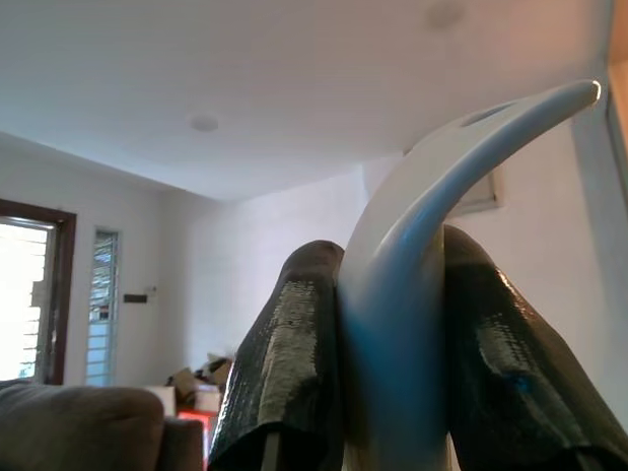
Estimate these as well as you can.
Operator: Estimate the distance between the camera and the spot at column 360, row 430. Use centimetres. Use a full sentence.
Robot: The camera depth at the spot at column 360, row 430 is 7.2 centimetres.
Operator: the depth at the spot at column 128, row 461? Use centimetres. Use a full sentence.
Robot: The depth of the spot at column 128, row 461 is 80.7 centimetres.
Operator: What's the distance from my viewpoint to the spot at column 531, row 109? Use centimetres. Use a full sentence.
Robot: The spot at column 531, row 109 lies at roughly 6.6 centimetres from the camera.
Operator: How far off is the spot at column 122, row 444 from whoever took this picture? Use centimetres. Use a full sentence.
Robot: The camera sees the spot at column 122, row 444 at a depth of 81.2 centimetres.
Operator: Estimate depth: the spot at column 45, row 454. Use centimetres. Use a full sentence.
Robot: The camera depth at the spot at column 45, row 454 is 85.1 centimetres.
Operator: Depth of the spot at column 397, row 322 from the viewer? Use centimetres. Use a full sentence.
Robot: The range from the camera to the spot at column 397, row 322 is 6.5 centimetres.
